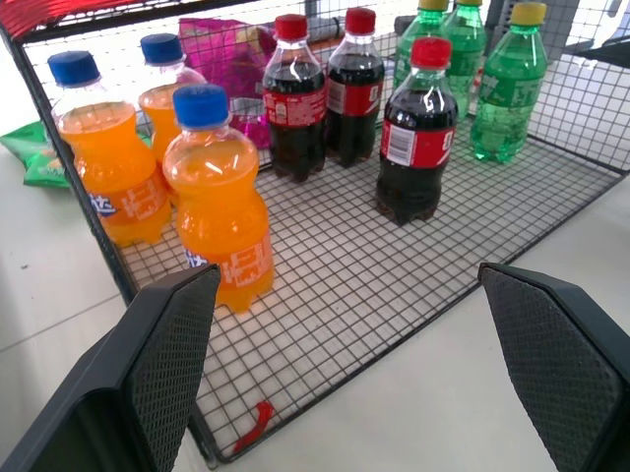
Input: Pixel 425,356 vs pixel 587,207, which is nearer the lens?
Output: pixel 425,356
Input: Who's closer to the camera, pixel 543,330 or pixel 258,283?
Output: pixel 543,330
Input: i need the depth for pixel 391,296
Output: 0.302 meters
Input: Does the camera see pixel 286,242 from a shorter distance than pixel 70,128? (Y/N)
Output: N
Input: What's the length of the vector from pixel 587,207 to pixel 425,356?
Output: 0.261 meters
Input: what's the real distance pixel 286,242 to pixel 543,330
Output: 0.288 meters
